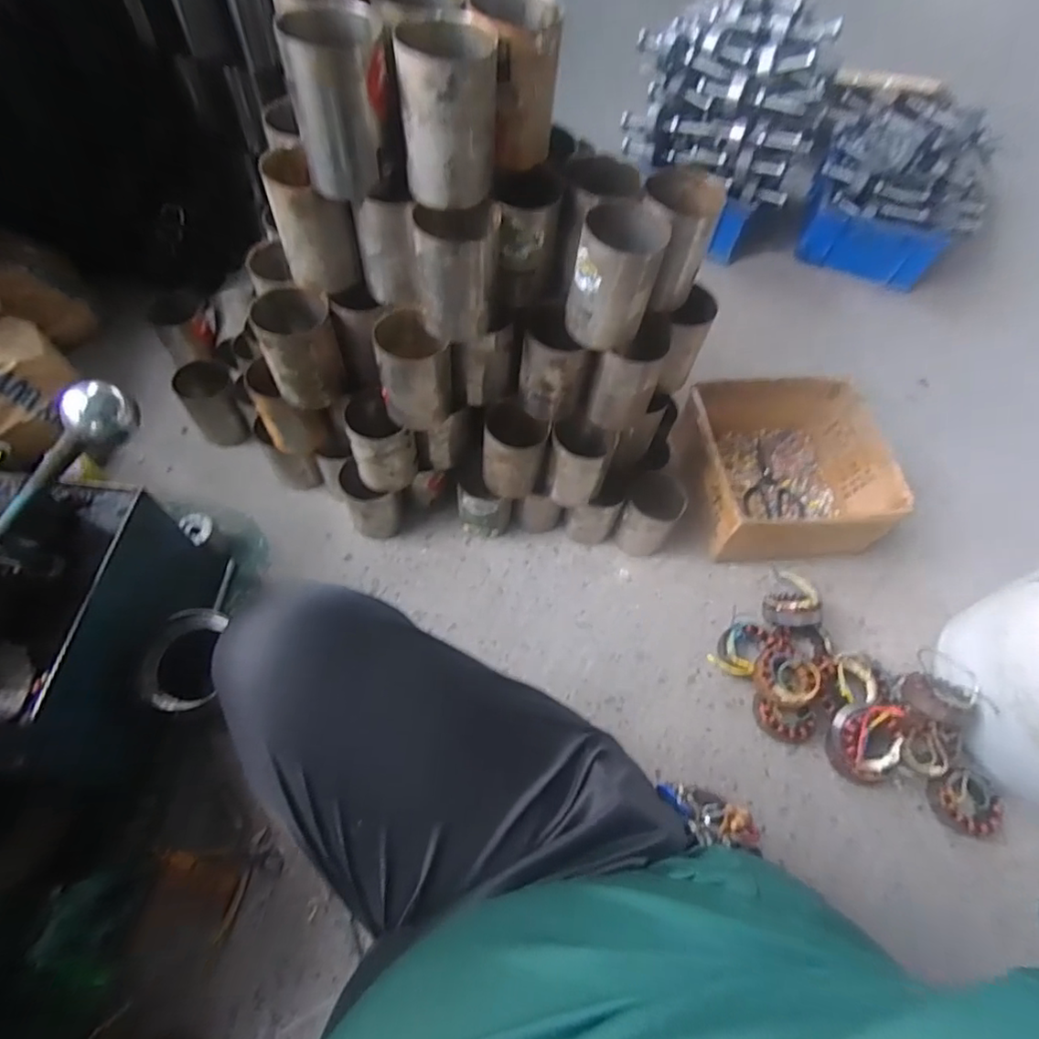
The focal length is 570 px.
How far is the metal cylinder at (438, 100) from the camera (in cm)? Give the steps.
Edges: (447, 14), (447, 210)
True size ≈ 19.3 cm
Apparent size = 210 - 14 = 196 px
Depth = focal length * true size / apparent size = 570 * 19.3 / 196 = 56.1 cm
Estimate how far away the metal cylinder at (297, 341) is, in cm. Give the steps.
Edges: (277, 289), (321, 409)
True size ≈ 16.7 cm
Apparent size = sqrt((321 - 277)^2 + (409 - 289)^2) = 128 px
Depth = focal length * true size / apparent size = 570 * 16.7 / 128 = 74.4 cm
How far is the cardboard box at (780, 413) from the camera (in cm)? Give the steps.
Edges: (680, 470), (901, 470)
True size ≈ 39.6 cm
Apparent size = 901 - 680 = 221 px
Depth = focal length * true size / apparent size = 570 * 39.6 / 221 = 102.1 cm
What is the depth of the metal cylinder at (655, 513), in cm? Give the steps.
Edges: (671, 473), (630, 556)
True size ≈ 15.2 cm
Apparent size = sqrt((671 - 630)^2 + (556 - 473)^2) = 93 px
Depth = focal length * true size / apparent size = 570 * 15.2 / 93 = 93.2 cm
